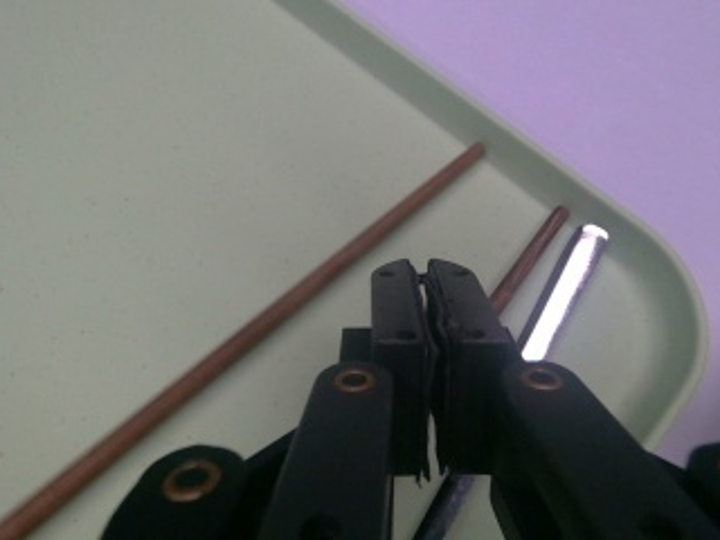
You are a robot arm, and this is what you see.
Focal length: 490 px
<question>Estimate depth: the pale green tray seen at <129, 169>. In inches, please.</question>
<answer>6.2in.</answer>
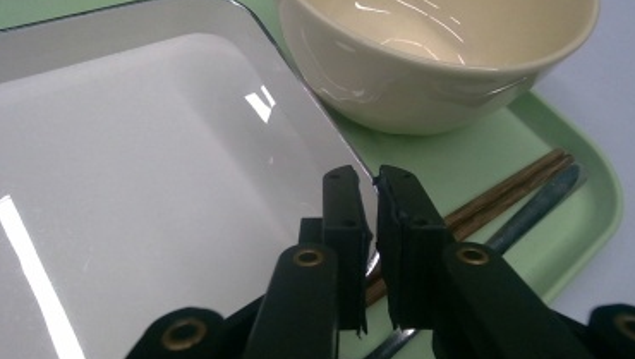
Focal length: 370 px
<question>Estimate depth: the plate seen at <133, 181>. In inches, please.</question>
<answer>5.7in.</answer>
